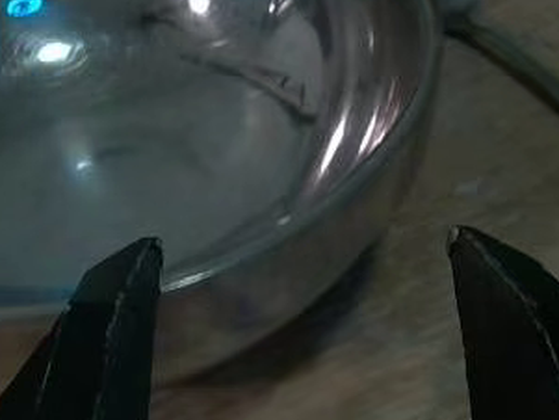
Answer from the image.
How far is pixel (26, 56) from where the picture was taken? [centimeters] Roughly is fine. 23
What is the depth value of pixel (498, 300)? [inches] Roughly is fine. 4
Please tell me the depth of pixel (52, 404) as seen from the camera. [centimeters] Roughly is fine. 7
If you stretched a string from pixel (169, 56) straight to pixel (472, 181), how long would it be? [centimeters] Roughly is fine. 10
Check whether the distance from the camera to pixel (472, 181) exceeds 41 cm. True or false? false
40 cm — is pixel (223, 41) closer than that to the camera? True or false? true
